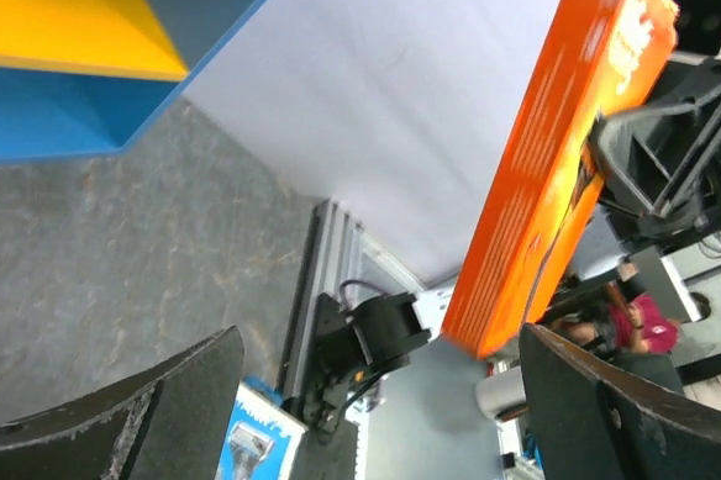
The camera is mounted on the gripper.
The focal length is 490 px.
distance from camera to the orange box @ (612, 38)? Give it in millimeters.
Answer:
196
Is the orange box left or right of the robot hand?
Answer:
right
